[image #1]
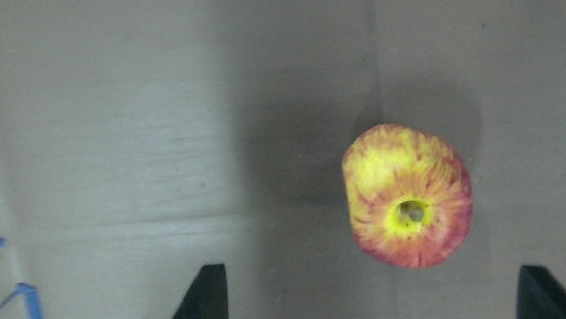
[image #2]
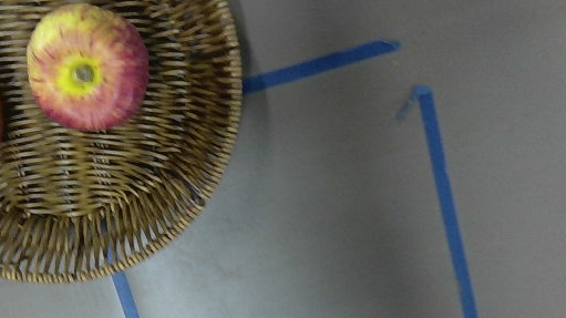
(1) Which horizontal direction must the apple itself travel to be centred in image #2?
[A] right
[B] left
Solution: [A] right
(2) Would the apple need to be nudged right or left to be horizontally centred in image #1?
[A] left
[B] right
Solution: [A] left
